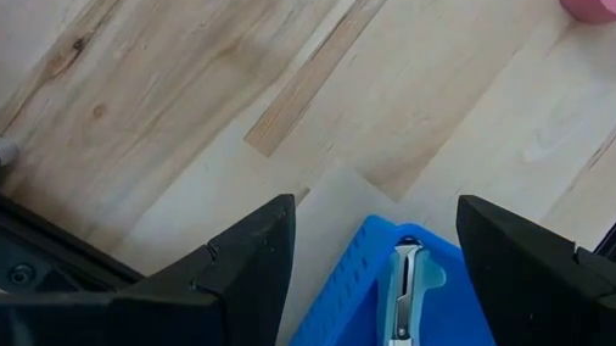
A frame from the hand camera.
Q1. on the wrist cam picture how far up or down is the blue bin at (x=362, y=290) from where the fingers aim
Measure in centimeters. Tell me briefly.
A1. Just 6.0 cm down.

Q2. How much reach is still needed along the approach axis to get level with the blue bin at (x=362, y=290) in centimeters? Tell me briefly.
A2. 4.1 cm along the approach axis.

